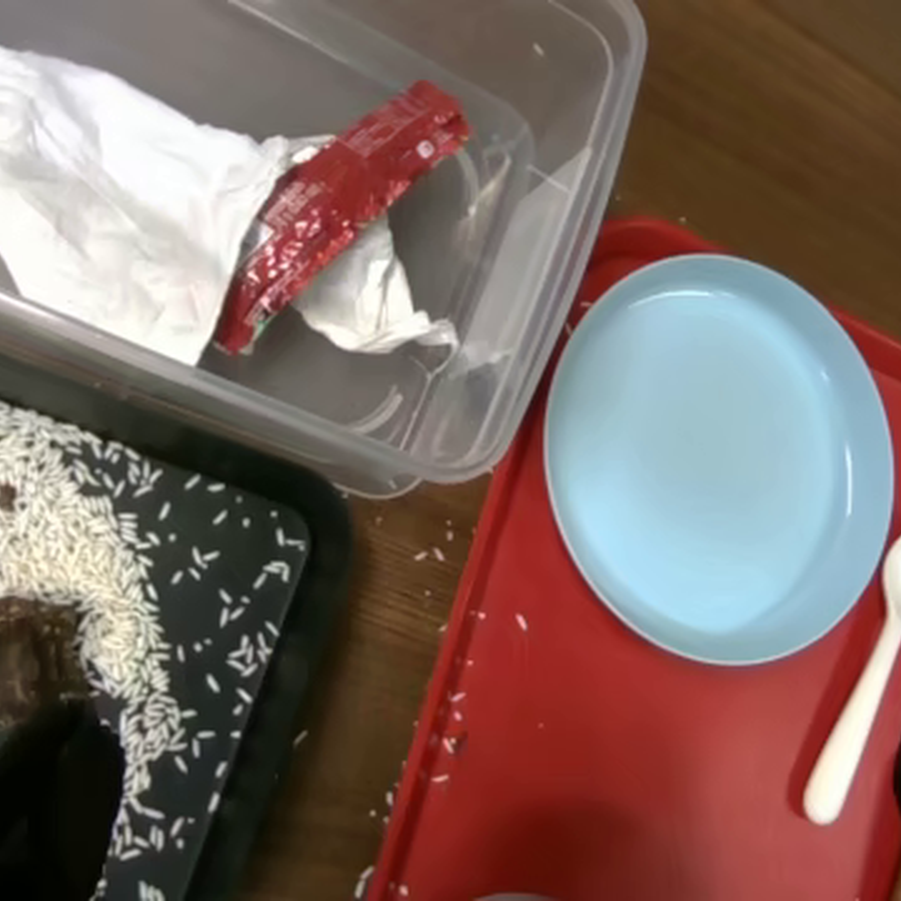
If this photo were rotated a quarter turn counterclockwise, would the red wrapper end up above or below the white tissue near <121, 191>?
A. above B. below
A.
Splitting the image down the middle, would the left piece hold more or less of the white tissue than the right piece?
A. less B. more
B.
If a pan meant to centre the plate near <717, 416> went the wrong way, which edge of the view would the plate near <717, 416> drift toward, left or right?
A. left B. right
B.
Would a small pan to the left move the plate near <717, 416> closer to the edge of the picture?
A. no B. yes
B.
